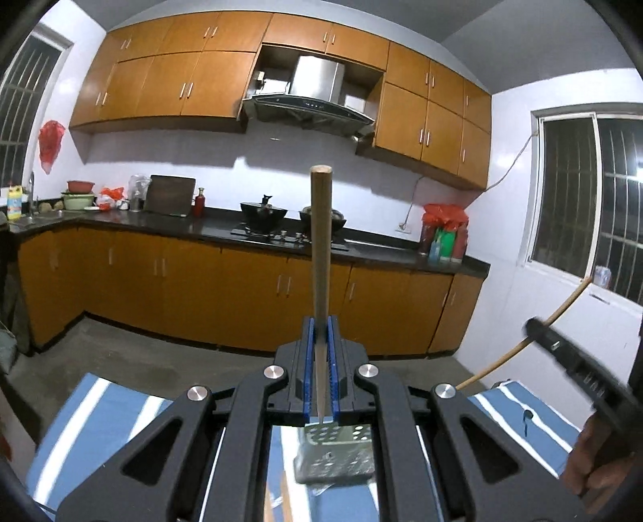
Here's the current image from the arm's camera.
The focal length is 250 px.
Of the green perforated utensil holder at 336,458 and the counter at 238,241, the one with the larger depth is the counter.
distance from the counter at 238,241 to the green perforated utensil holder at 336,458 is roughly 121 cm
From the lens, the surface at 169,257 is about 125 cm away.
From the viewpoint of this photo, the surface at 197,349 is 143 cm away.
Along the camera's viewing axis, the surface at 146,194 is 155 cm out.
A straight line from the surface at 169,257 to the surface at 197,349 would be 64 cm long.
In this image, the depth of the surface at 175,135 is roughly 156 cm.
